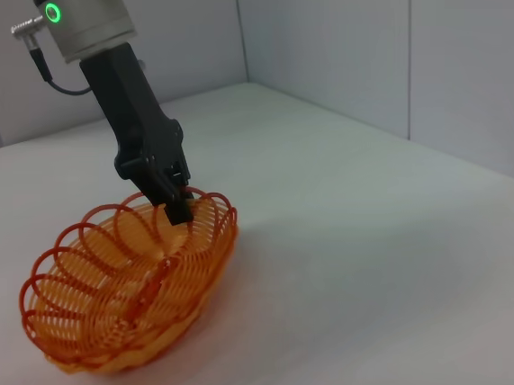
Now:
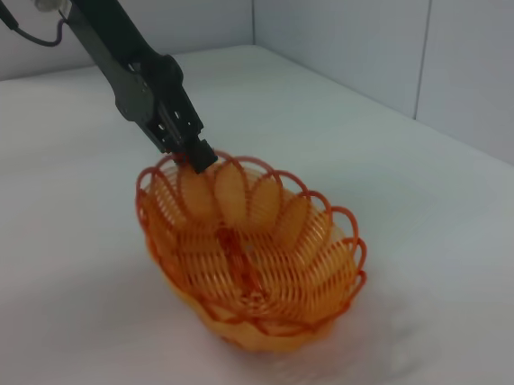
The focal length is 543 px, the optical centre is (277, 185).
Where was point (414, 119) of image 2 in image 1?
[407, 138]
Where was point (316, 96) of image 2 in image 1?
[311, 126]
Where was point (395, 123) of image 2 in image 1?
[389, 144]
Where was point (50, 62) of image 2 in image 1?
[56, 121]
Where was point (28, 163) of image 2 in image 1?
[43, 222]
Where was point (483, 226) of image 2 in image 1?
[480, 237]
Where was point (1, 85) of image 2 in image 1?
[11, 149]
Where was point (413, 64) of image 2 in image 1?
[399, 86]
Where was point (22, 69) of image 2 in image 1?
[30, 131]
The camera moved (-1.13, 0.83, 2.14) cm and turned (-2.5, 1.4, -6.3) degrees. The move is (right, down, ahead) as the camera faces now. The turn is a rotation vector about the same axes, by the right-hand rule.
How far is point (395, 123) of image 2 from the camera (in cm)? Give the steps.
Same point in image 1: (389, 144)
Lens distortion: small
Corrected for the turn = (389, 144) rotated by (2.5, -1.4, 6.3) degrees = (381, 132)
Shift in x = 381 - 395 = -14 px
Pixels from centre = 381 - 277 = 104 px
Depth = (focal length * move right - pixels from centre * move ahead) / shift = (543 * (-1.13) - 104 * 2.14) / (-14) = (-613.59 - 222.56) / (-14) = -836.15 / (-14) = 59.7 cm
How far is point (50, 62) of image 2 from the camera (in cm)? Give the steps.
Same point in image 1: (56, 121)
Lens distortion: small
Corrected for the turn = (56, 121) rotated by (2.5, -1.4, 6.3) degrees = (49, 71)
Shift in y = 71 - 62 = 9 px, too small to triangulate
Depth ≈ 75.9 cm
